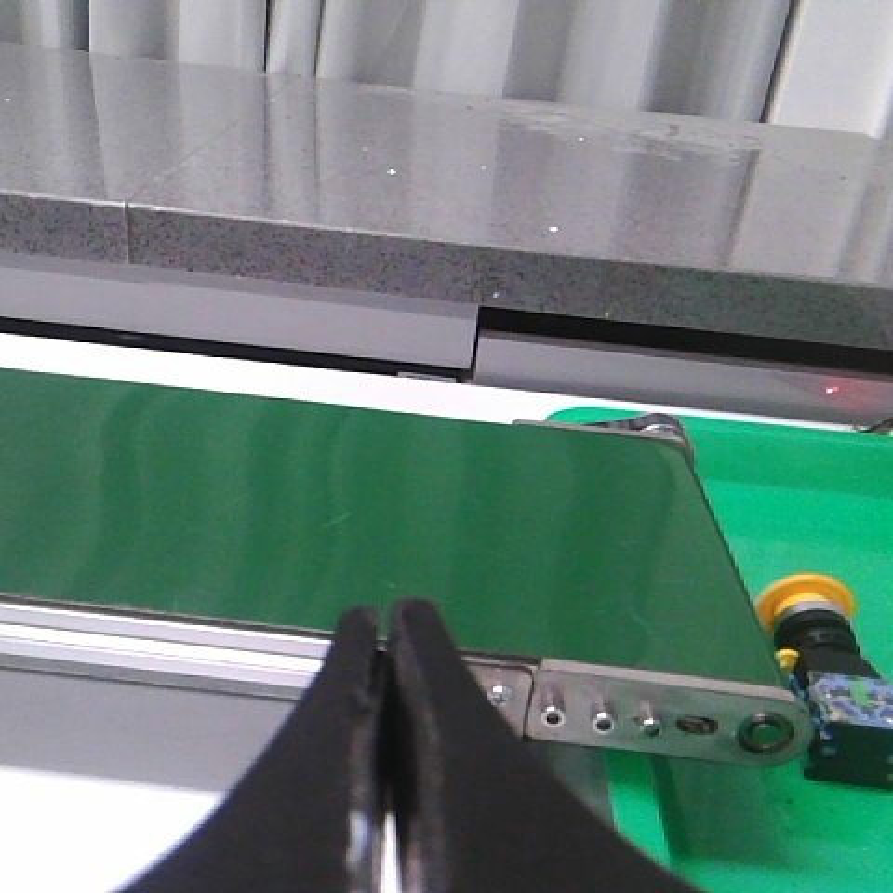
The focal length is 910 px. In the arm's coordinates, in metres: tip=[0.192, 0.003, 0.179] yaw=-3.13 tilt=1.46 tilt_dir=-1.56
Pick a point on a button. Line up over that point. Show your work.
Button: pixel (838, 679)
Going straight down, the gripper lands: below the picture
Gap right in the picture ≈ 0.166 m
Gap up in the picture ≈ 0.165 m
Picture right, in the arm's axes = (cos(yaw), sin(yaw)) = (cos(-3.13), sin(-3.13)) = (-1.000, -0.012)
Picture up, in the arm's axes = (-sin(yaw), cos(yaw)) = (0.012, -1.000)
Move = gap right × picture right + gap up × picture up = 0.166 × (-1.000, -0.012) + 0.165 × (0.012, -1.000) = (-0.164, -0.167) m
New position = tip + move = (0.192, 0.003) + (-0.164, -0.167) = (0.028, -0.164) m
Length of the move = √((-0.164)² + (-0.167)²) = 0.234 m
Lined up already (within 0.02 m)? 0.234 ≥ 0.02, so no
